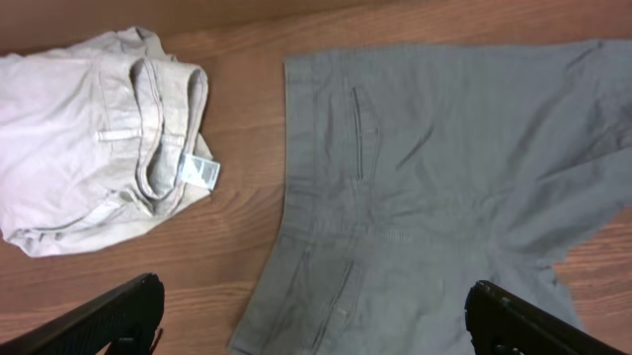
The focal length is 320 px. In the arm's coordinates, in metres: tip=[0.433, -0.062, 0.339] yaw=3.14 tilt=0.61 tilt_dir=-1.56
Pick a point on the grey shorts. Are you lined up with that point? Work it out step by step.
Grey shorts: pixel (459, 153)
Where the gripper would land if lowered vertically: (317, 242)
Gap right in the image ≈ 0.199 m
Gap up in the image ≈ 0.124 m
Image right, in the arm's axes = (cos(yaw), sin(yaw)) = (cos(3.14), sin(3.14)) = (-1.000, 0.002)
Image up, in the arm's axes = (-sin(yaw), cos(yaw)) = (-0.002, -1.000)
Move = gap right · image right + gap up · image up = 0.199 · (-1.000, 0.002) + 0.124 · (-0.002, -1.000) = (-0.199, -0.124) m
Target = tip + move = (0.433, -0.062) + (-0.199, -0.124) = (0.234, -0.186) m
Distance to move = √((-0.199)² + (-0.124)²) = 0.234 m
Lined up (within 0.02 m)? 0.234 ≥ 0.02, so no
